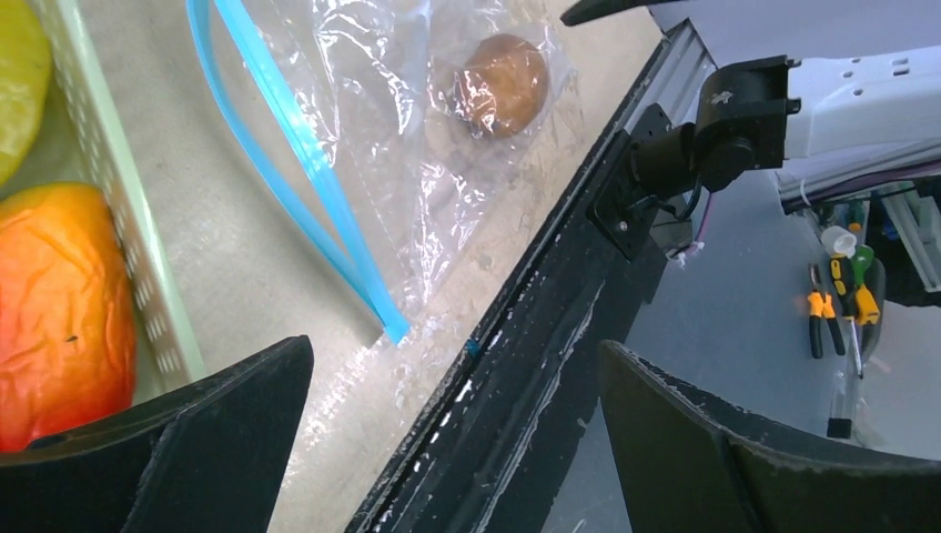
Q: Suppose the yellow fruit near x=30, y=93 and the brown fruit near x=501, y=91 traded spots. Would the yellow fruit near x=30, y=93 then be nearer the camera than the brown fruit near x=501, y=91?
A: no
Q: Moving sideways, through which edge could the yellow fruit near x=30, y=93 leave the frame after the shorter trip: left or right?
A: left
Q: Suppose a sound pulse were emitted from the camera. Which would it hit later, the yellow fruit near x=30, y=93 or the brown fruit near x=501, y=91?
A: the brown fruit
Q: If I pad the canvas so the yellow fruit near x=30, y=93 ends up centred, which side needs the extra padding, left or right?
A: left
